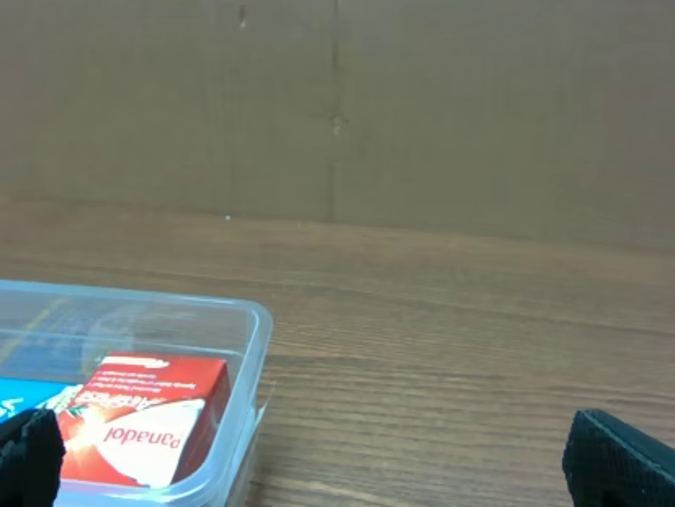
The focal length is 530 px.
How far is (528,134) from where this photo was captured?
565 mm

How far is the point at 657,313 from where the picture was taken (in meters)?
0.488

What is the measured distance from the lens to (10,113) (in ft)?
2.080

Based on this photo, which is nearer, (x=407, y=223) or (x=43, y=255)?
(x=43, y=255)

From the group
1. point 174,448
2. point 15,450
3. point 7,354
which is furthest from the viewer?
point 7,354

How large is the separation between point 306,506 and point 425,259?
0.324 meters

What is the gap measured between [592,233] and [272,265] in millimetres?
357

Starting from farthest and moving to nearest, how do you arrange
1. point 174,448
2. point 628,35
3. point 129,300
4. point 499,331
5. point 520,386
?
point 628,35 → point 499,331 → point 520,386 → point 129,300 → point 174,448

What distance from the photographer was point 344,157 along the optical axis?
60.4 centimetres

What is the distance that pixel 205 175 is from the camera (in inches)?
25.09

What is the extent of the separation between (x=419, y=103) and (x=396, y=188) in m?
0.099

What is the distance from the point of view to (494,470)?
324 millimetres

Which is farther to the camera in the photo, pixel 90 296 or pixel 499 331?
pixel 499 331

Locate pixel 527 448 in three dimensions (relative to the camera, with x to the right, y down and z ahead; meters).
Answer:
(0.118, 0.122, 0.340)

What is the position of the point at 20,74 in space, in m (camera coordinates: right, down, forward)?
(-0.381, -0.215, 0.608)

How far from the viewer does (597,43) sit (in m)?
0.517

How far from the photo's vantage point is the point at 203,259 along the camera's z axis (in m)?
0.553

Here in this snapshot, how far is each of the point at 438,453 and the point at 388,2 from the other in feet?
1.372

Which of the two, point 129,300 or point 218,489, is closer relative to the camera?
point 218,489

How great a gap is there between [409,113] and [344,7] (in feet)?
0.418

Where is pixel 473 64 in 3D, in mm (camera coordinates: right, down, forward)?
(136, -191, 540)

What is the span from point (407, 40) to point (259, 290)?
0.292 metres

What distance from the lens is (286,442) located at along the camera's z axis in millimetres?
336
